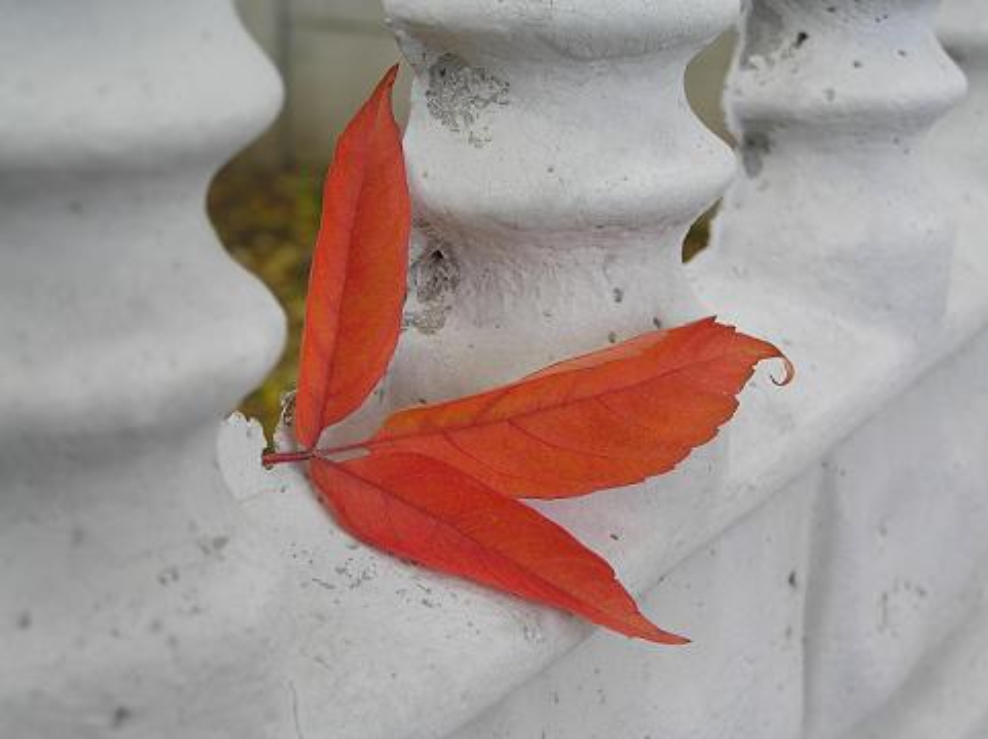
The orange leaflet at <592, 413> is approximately 0.9 inches in width.
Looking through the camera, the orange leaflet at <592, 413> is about 16.3 inches away.
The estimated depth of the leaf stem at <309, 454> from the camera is 16.7 inches.
